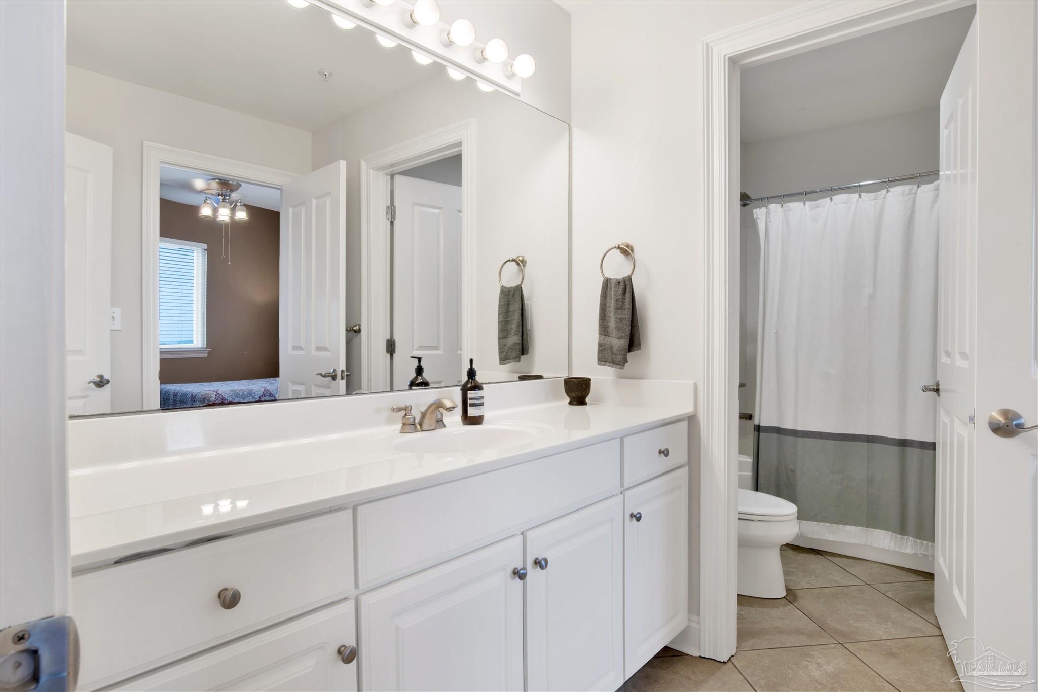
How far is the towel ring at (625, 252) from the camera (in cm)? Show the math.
Edges: (599, 261), (635, 261)
Real size ≈ 14.2 cm
Size in the image = 635 - 599 = 36 px
Focal length ≈ 520 px
Distance from the camera = focal length · real size / size in the image = 520 · 14.2 / 36 = 205.1 cm
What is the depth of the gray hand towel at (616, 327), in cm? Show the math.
Edges: (619, 277), (618, 368)
Real size ≈ 35.6 cm
Size in the image = √((619 - 618)² + (368 - 277)²) = 91 px
Distance from the camera = focal length · real size / size in the image = 520 · 35.6 / 91 = 203.4 cm
